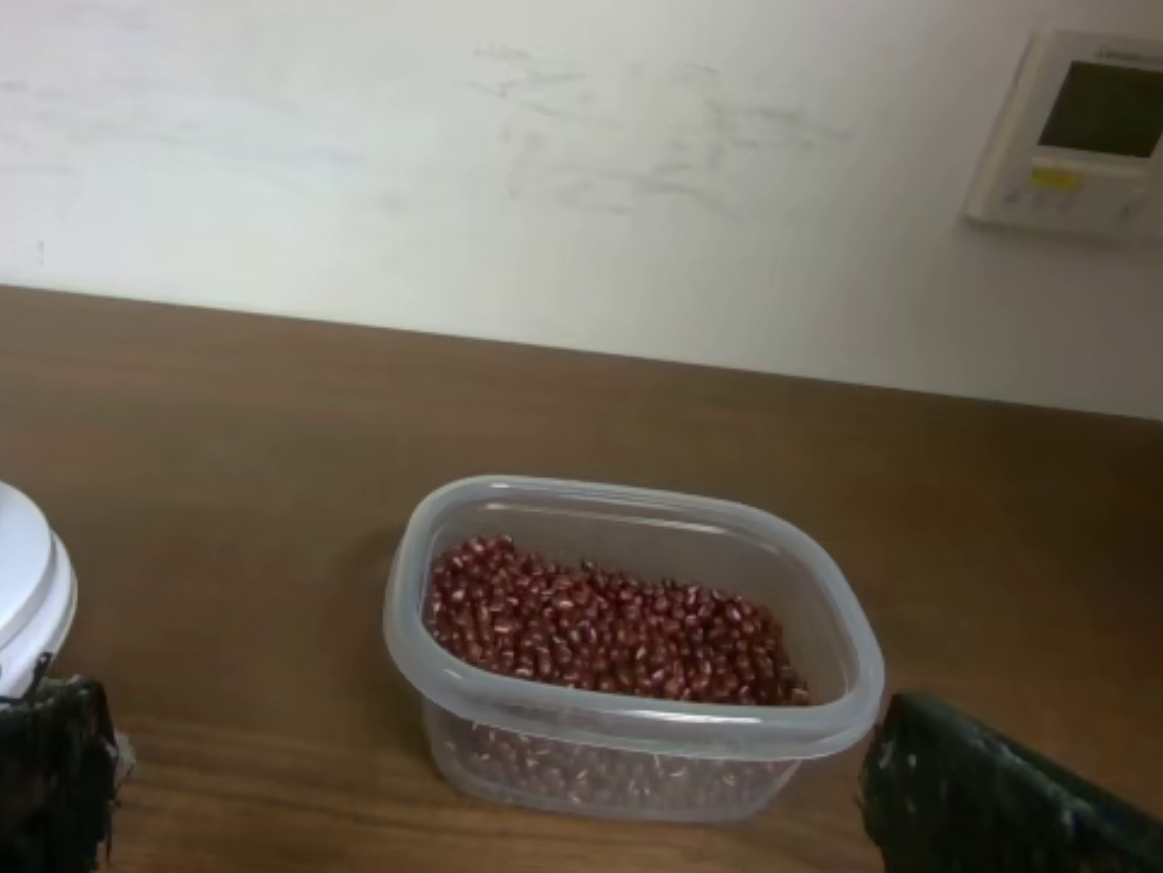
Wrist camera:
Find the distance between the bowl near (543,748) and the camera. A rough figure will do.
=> 24 centimetres.
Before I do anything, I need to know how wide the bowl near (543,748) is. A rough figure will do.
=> 16 centimetres.
